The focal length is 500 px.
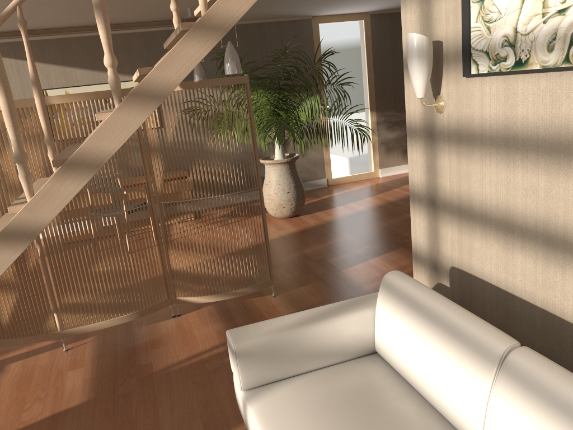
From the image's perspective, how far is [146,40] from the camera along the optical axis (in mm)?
6245

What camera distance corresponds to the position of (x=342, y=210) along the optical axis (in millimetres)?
6036

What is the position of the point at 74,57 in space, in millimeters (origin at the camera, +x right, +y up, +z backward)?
(-2579, 1907, -6028)

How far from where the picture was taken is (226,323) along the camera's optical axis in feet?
11.3

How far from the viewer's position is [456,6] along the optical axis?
2016mm

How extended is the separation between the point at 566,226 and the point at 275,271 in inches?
112

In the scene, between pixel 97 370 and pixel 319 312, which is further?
pixel 97 370

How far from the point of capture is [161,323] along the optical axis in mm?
3570

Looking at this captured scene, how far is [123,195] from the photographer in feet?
10.8

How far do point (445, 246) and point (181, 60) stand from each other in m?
1.49

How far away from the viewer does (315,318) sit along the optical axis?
7.00ft

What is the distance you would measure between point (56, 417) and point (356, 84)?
5.96 metres

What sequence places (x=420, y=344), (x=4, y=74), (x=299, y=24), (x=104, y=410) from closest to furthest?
(x=420, y=344) < (x=4, y=74) < (x=104, y=410) < (x=299, y=24)

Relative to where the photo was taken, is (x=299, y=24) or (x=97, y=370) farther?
(x=299, y=24)

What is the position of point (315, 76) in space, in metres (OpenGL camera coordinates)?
(0.41, 1.96, -7.04)

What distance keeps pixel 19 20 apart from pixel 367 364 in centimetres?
254

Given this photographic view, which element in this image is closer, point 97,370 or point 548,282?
point 548,282

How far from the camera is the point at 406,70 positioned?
8.02 feet

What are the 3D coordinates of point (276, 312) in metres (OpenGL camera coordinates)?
(-0.07, -0.70, -3.53)

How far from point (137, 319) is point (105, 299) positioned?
408 mm

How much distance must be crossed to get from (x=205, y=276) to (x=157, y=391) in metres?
1.69

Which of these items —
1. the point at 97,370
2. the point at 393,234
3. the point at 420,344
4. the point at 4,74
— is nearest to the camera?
the point at 420,344

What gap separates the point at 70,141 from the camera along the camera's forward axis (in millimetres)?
3062
